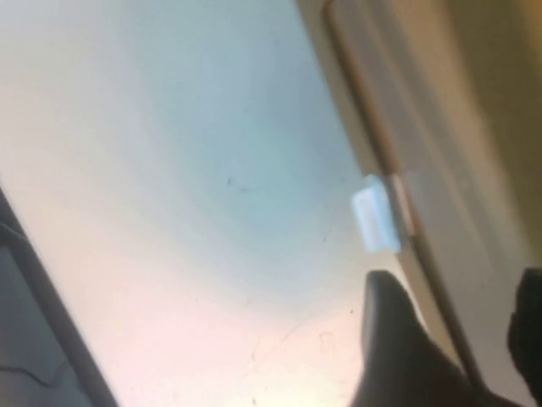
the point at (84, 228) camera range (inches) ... 12.9
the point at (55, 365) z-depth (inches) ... 12.3
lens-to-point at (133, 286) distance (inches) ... 13.0
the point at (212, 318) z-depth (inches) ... 13.5
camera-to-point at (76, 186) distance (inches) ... 13.0
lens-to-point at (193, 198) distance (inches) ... 13.8
